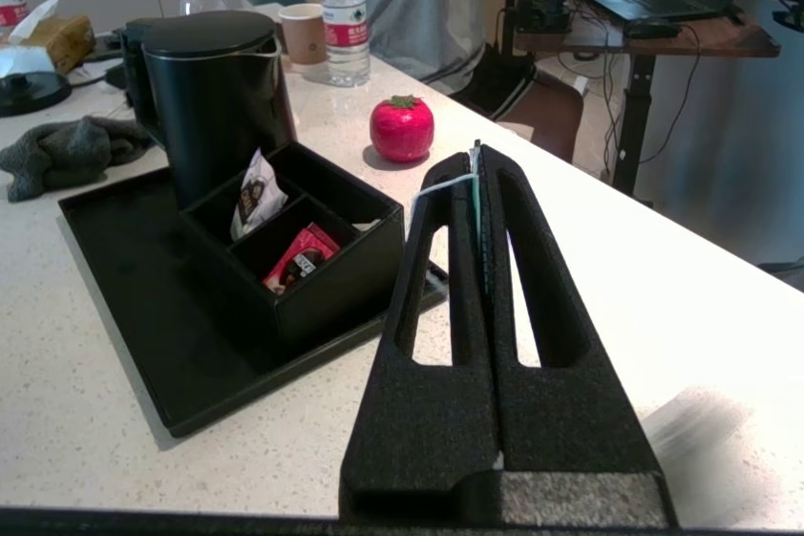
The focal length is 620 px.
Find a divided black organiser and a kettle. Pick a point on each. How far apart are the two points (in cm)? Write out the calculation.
Divided black organiser: pixel (222, 338), depth ~ 49.0 cm
Kettle: pixel (201, 59), depth ~ 52.9 cm
Difference in the image plane ~ 23.2 cm
Depth difference = 52.9 - 49.0 = 3.9 cm
Distance = sqrt(difference in the image plane**2 + depth difference**2) = sqrt(23.2**2 + 3.9**2) = 23.5 cm
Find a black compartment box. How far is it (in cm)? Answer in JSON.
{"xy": [294, 319], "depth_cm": 44.8}
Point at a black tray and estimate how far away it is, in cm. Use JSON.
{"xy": [205, 372], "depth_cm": 46.2}
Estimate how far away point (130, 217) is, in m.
0.649
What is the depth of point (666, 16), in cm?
130.4
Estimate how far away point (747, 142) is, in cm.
166.3
